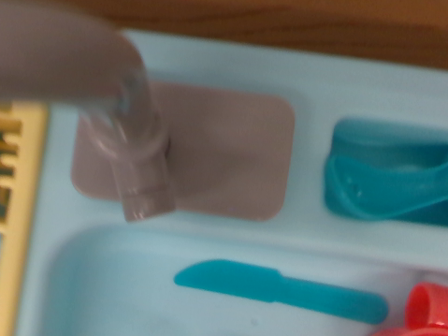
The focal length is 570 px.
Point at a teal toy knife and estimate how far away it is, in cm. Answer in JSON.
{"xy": [279, 293], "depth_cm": 29.2}
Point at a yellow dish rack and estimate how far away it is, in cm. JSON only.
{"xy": [22, 198], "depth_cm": 22.9}
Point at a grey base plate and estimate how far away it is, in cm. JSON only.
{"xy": [224, 152], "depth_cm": 21.9}
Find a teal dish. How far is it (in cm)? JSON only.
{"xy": [387, 176], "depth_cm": 24.7}
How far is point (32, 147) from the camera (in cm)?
22.9
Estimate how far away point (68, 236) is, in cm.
23.5
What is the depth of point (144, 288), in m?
0.296
